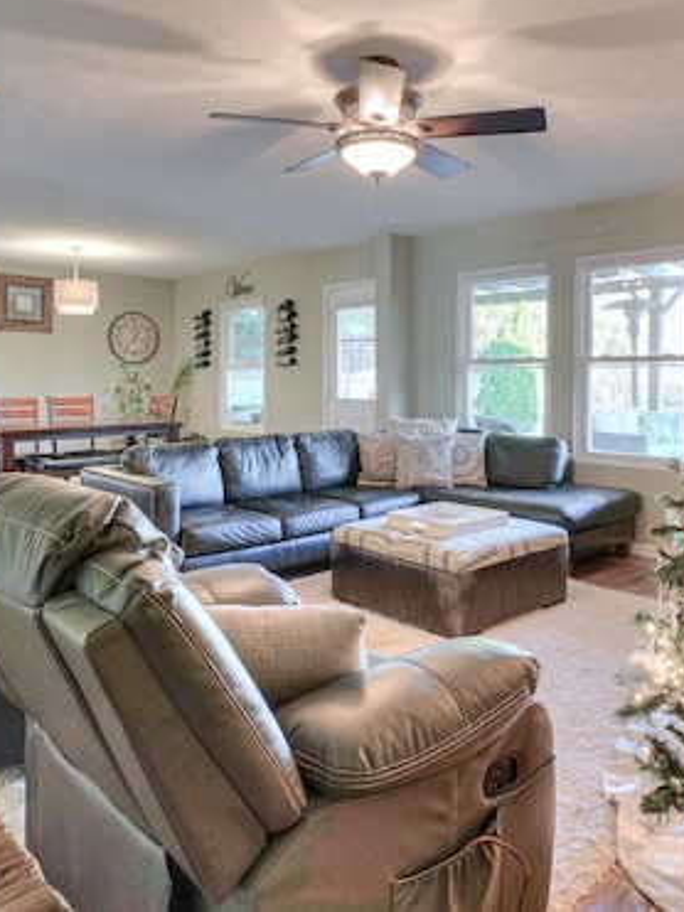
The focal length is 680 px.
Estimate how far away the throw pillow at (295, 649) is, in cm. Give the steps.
Edge pixels: (210, 616), (365, 617)
Real size ≈ 28.4 cm
Size in the image = sqrt((365 - 210)^2 + (617 - 616)^2) = 155 px
Distance from the camera = focal length * real size / size in the image = 680 * 28.4 / 155 = 124.6 cm
